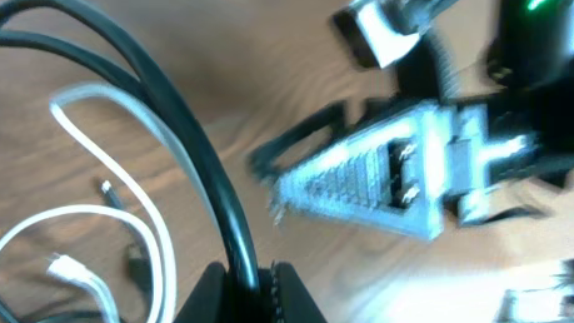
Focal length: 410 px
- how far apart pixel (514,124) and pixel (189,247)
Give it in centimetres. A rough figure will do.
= 29
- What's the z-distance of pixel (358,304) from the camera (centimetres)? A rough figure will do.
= 52
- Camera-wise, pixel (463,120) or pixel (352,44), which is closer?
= pixel (463,120)
